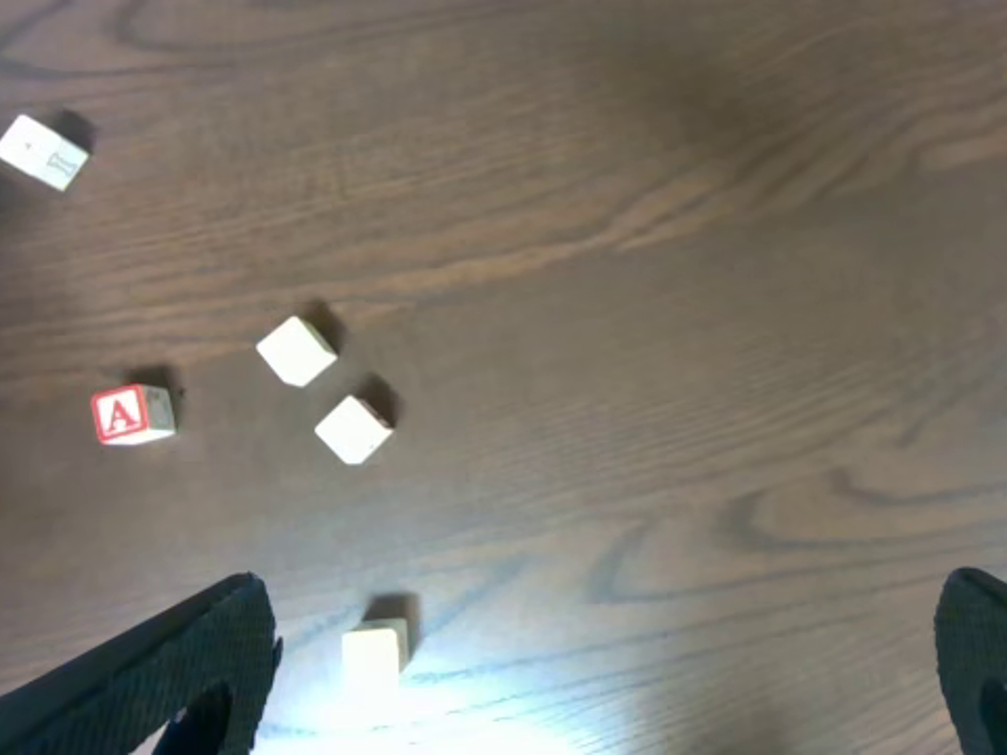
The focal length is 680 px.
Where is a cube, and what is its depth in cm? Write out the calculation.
Position in the image: (131, 410)
Opposite edges: (127, 385), (139, 443)
Size in pixels = sqrt((139 - 127)^2 + (443 - 385)^2) = 59 px
Physical size ≈ 3.6 cm
Distance from the camera = focal length * physical size / size in pixels = 680 * 3.6 / 59 = 41.5 cm
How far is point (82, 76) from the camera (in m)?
0.468
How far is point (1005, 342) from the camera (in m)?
0.467
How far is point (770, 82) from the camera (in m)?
0.485
